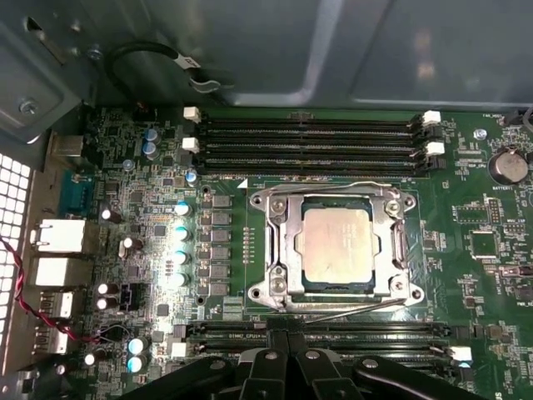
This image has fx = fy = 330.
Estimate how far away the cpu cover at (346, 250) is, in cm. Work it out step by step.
True size ≈ 8.4 cm
Edges: (265, 253), (406, 248)
Size in pixels = √((406 − 265)² + (253 − 248)²) = 141 px
Depth = focal length × true size / size in pixels = 330 × 8.4 / 141 = 19.7 cm
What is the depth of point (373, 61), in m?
0.174
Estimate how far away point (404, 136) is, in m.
0.210
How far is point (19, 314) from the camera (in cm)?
15.8
